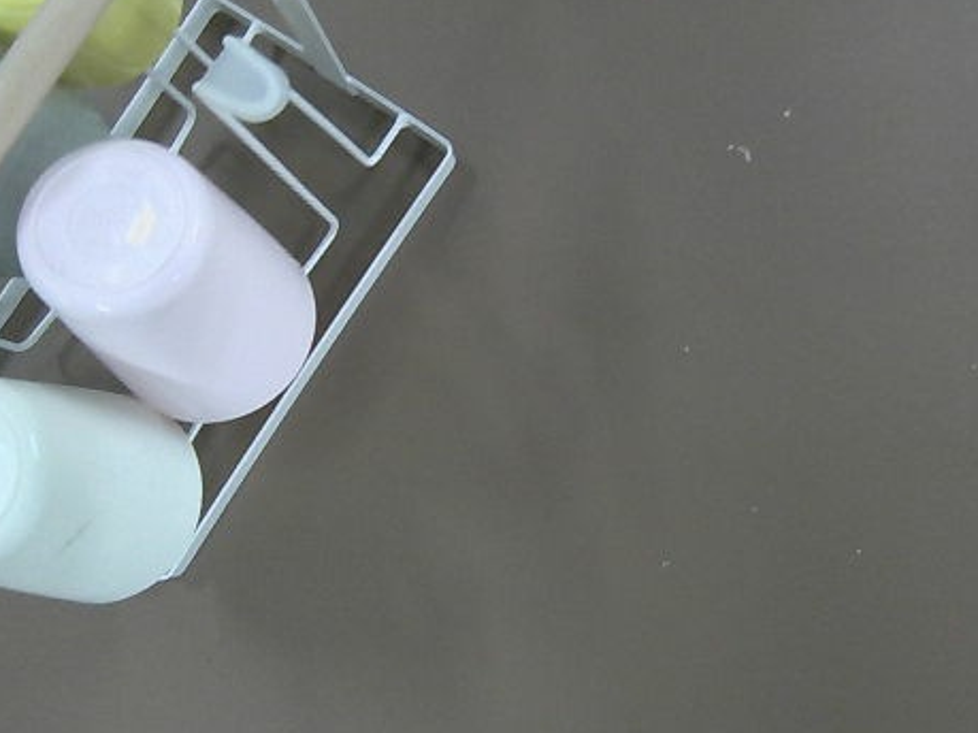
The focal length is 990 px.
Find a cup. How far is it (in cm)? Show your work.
Pixel: (30, 489)
Edges: (13, 590), (50, 386)
Apparent size = √((50 − 13)² + (590 − 386)²) = 207 px
Physical size ≈ 6.1 cm
Distance from the camera = focal length × physical size ÷ apparent size = 990 × 6.1 ÷ 207 = 29.2 cm
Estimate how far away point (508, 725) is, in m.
0.432
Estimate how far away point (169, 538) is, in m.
0.339
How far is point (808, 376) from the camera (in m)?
0.435
